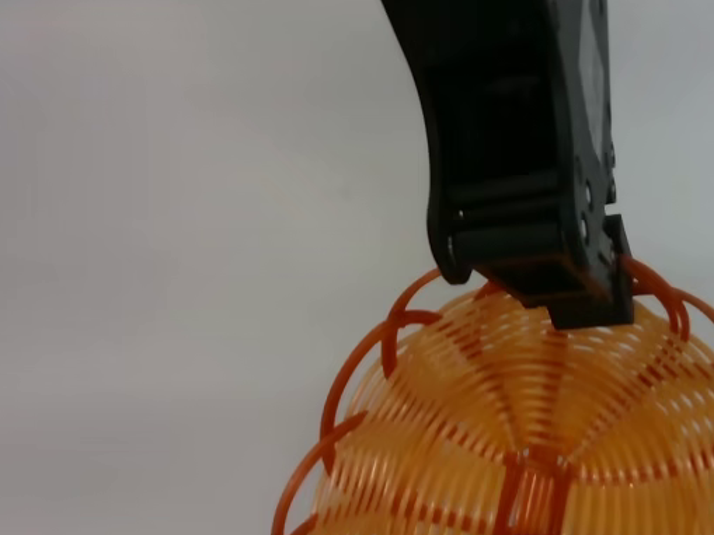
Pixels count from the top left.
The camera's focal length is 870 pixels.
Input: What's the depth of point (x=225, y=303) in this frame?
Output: 31.7 cm
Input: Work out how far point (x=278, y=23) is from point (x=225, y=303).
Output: 12.2 cm
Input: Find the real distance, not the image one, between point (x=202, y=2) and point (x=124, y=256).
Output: 11.7 cm
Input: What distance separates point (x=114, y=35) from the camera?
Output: 36.2 cm
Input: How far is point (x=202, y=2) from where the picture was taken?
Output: 36.5 cm
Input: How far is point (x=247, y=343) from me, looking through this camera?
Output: 31.0 cm
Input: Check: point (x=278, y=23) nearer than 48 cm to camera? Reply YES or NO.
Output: YES
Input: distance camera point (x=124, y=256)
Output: 32.5 cm
